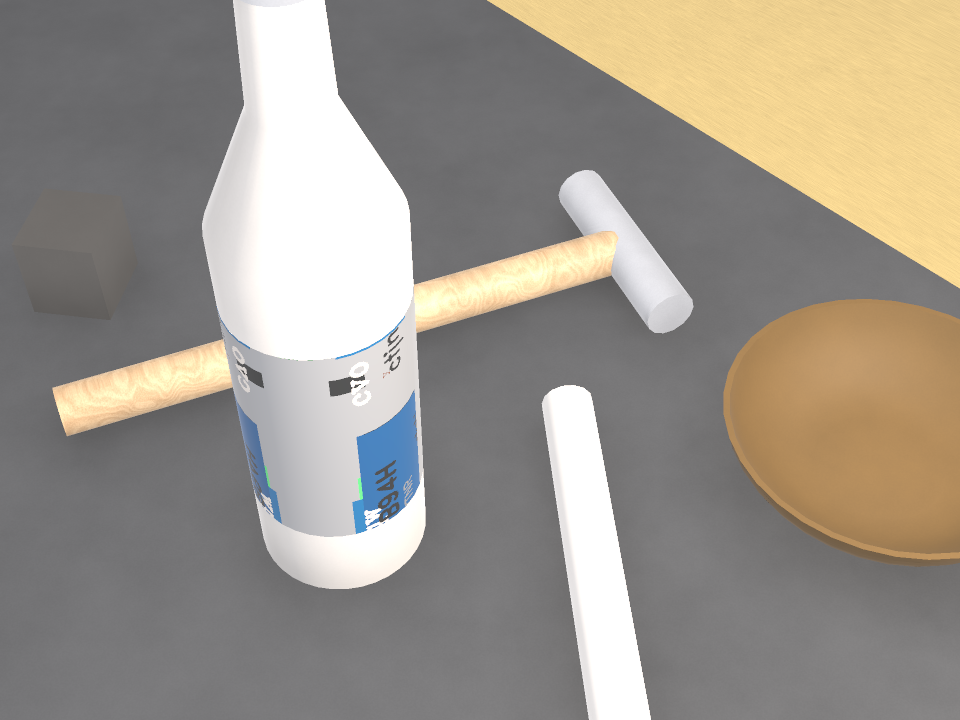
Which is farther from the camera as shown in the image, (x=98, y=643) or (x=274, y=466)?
(x=98, y=643)

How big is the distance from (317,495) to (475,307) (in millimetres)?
185

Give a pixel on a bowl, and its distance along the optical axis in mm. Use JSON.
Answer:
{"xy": [855, 426], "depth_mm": 667}

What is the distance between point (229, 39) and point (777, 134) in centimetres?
116.1

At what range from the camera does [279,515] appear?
0.579m

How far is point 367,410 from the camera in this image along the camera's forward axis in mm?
527

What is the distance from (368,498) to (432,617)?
69 mm

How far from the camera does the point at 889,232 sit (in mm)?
1760

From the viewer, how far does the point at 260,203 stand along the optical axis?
46.2 centimetres

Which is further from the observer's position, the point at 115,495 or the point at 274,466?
the point at 115,495

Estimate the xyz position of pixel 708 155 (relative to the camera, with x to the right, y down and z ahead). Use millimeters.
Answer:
(138, -124, 819)

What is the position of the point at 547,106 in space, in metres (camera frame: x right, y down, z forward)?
(0.042, -0.160, 0.853)

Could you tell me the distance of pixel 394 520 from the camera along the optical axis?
58.8cm

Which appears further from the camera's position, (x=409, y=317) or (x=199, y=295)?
(x=199, y=295)

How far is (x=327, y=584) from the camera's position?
60.5 cm

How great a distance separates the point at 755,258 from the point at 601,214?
0.298 ft

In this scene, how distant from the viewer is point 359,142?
0.470 m

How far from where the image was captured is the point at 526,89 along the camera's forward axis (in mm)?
865
